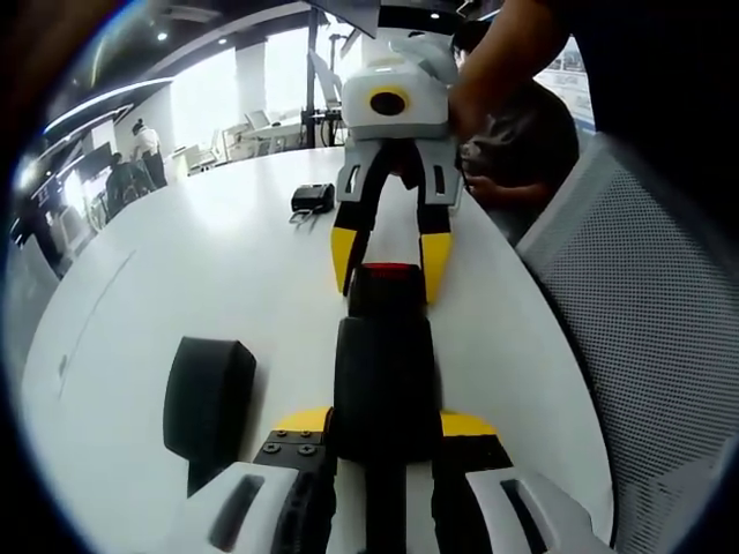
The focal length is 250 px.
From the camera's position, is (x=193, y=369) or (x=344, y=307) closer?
(x=193, y=369)

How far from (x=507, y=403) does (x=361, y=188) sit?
0.180 meters

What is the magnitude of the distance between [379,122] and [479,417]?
20.6cm

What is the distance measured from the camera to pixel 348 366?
110 mm

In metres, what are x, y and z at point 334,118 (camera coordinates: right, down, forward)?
(-0.166, -0.599, 0.654)

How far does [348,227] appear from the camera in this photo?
0.567 feet

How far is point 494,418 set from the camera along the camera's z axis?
119 millimetres

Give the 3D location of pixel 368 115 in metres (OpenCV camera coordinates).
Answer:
(-0.011, -0.130, 0.142)

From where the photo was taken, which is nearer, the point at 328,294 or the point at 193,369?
the point at 193,369

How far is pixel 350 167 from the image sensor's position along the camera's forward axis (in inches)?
6.98

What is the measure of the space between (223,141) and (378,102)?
4341 millimetres

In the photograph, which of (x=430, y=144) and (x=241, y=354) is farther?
(x=430, y=144)

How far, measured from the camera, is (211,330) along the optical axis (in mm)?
151

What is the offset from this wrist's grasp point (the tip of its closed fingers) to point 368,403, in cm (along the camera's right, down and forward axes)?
(-1.0, -1.2, -1.7)

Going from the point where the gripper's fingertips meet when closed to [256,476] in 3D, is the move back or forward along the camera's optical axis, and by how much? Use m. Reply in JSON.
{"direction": "back", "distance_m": 0.067}

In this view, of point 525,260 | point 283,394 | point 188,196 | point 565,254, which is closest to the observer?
point 283,394

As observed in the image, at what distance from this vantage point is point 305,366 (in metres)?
0.139

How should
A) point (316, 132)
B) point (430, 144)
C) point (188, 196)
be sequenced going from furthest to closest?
point (316, 132)
point (188, 196)
point (430, 144)

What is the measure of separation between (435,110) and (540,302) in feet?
0.581

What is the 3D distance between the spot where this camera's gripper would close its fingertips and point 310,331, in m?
0.075

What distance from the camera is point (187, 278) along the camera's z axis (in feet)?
0.624

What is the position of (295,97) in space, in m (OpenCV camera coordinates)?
(-1.438, -3.232, 2.809)

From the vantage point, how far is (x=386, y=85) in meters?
0.116

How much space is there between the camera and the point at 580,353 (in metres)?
0.161

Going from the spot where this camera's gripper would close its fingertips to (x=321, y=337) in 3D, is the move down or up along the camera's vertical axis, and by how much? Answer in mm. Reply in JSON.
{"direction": "up", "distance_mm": 32}

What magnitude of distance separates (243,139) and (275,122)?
94.21 inches

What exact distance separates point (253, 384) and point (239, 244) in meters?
0.169
